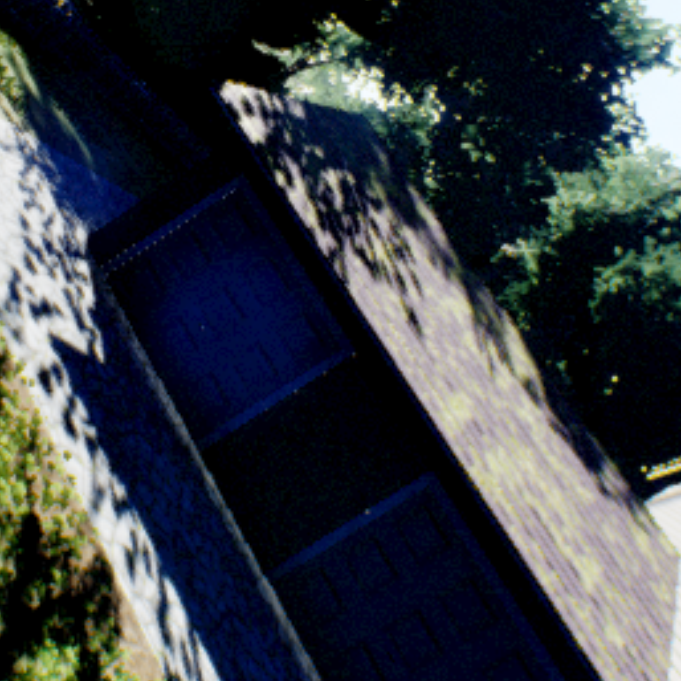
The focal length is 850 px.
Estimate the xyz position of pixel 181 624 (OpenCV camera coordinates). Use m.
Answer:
(-1.84, 3.02, 10.18)

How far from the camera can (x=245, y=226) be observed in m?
14.3

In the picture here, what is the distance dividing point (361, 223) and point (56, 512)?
25.7 ft

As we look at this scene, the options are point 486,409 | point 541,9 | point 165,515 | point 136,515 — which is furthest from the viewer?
point 541,9

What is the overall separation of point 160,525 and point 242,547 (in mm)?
2886

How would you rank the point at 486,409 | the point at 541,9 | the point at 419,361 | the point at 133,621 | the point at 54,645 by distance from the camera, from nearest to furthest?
the point at 54,645
the point at 133,621
the point at 419,361
the point at 486,409
the point at 541,9

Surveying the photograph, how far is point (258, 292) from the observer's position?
1421cm

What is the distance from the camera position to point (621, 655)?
13187 millimetres

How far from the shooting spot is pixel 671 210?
164 feet

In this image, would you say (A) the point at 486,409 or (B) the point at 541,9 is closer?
(A) the point at 486,409

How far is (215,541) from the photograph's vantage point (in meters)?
12.7

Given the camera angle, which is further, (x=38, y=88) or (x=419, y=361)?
(x=38, y=88)

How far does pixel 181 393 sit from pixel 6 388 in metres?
5.60

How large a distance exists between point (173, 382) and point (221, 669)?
492cm

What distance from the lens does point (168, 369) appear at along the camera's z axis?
14322 mm

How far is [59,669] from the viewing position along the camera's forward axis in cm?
737

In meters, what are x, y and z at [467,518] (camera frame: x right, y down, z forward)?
(1.73, 2.42, 13.76)

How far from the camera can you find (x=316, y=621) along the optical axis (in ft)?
45.9

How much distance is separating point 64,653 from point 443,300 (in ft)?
32.6

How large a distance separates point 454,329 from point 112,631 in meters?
8.62

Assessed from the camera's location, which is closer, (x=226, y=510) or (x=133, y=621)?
(x=133, y=621)

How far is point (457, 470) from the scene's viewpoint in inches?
495

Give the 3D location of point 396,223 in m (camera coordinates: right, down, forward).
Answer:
(1.01, -2.27, 16.38)
